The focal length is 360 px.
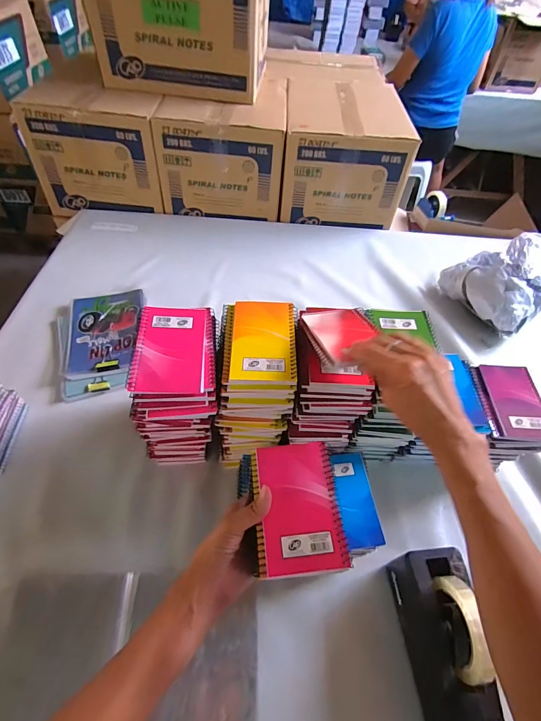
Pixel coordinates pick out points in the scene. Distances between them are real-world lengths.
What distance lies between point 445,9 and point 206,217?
1.49 m

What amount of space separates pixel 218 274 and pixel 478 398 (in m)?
0.65

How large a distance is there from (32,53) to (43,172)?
132.9 cm

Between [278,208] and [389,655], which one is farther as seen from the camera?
[278,208]

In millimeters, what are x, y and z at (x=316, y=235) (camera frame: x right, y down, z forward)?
(141, -383, 1102)

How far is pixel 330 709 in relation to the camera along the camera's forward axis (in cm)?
45.1

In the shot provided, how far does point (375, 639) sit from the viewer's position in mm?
493

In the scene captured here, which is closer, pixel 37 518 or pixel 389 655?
pixel 389 655

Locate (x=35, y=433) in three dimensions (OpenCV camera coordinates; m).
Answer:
(-0.417, 0.129, 0.639)

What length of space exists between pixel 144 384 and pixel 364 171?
88.7 cm

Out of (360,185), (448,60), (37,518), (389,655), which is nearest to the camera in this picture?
(389,655)

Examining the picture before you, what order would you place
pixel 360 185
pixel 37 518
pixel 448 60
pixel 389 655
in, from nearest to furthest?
1. pixel 389 655
2. pixel 37 518
3. pixel 360 185
4. pixel 448 60

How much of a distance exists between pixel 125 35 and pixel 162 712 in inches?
54.26

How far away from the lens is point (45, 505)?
568mm

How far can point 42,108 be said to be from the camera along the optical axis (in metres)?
0.91

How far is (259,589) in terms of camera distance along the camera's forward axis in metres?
0.51

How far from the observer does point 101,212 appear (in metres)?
1.10

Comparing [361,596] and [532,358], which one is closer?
[361,596]

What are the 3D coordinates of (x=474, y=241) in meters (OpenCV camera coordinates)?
(0.593, -0.344, 1.044)

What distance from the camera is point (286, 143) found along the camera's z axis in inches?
37.19

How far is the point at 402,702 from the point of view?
45.9 centimetres

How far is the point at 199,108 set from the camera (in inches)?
38.57

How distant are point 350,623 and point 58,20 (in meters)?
2.97
